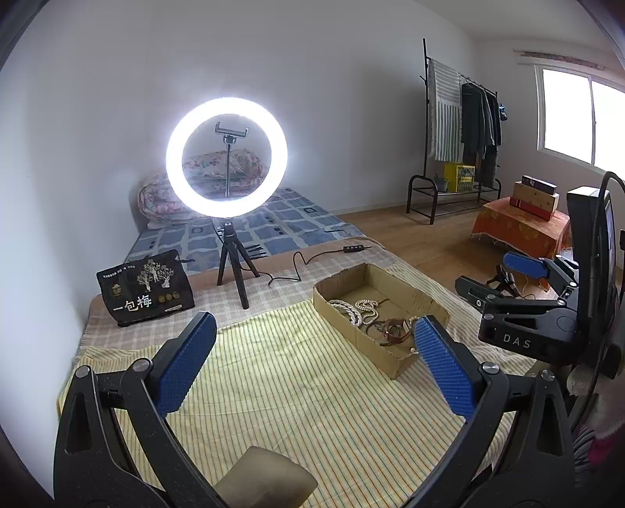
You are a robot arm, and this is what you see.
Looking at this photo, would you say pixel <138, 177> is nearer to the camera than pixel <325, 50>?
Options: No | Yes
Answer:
Yes
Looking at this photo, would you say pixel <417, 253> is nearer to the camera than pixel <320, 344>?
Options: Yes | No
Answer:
No
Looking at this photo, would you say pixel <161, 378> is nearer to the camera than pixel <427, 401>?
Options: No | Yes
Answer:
Yes
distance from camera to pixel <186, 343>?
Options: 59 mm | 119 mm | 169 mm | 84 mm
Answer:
84 mm
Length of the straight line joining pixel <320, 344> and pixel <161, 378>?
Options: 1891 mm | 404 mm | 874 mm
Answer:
404 mm
